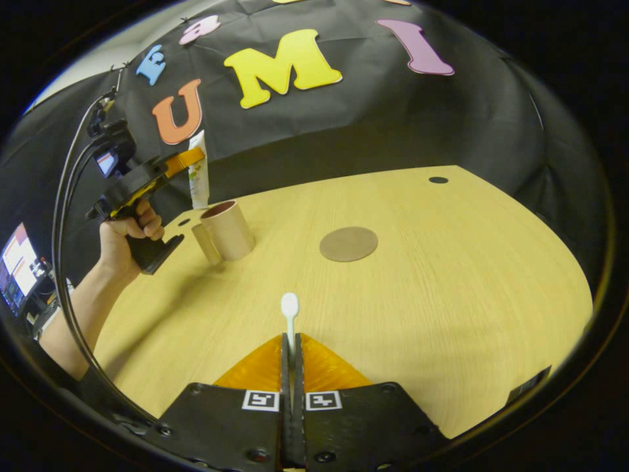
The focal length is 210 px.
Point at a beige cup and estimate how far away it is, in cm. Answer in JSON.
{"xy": [228, 229], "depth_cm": 35.2}
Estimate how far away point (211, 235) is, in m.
0.353
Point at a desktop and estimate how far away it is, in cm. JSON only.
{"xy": [432, 294], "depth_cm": 20.4}
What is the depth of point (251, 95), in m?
0.548
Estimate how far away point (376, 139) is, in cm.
54.7
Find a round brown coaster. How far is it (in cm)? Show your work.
Location: (348, 243)
Edge pixels: (319, 244), (377, 244)
Apparent size = 377 − 319 = 58 px
Physical size ≈ 9.8 cm
Depth = focal length × physical size / apparent size = 210 × 9.8 / 58 = 35.5 cm
